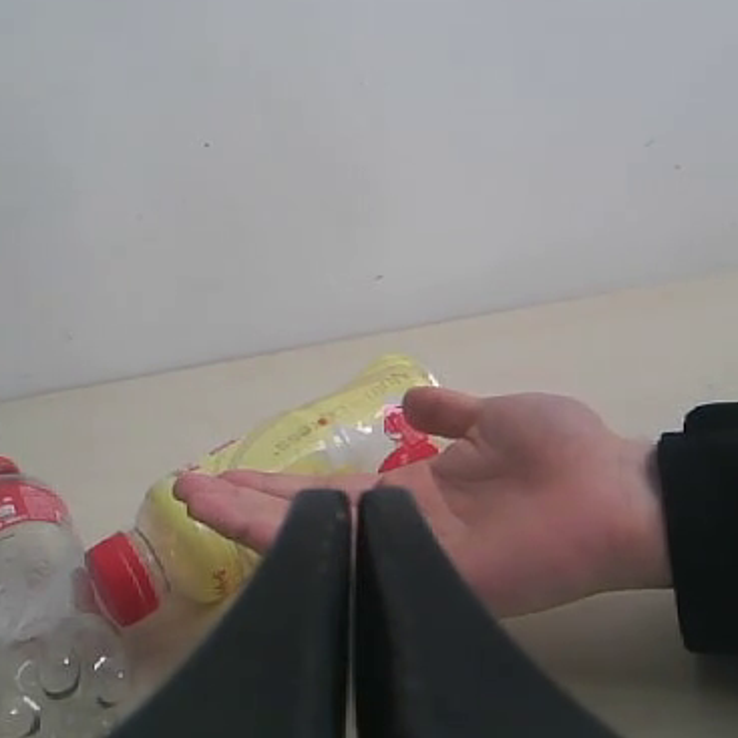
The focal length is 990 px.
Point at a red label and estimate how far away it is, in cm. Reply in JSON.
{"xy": [11, 503], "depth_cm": 50.3}
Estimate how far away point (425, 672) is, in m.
0.078
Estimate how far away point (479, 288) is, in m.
0.689
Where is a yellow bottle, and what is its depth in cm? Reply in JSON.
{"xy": [354, 429], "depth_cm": 50.5}
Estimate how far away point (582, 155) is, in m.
0.639
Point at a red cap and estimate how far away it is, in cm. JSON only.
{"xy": [121, 576], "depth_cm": 46.0}
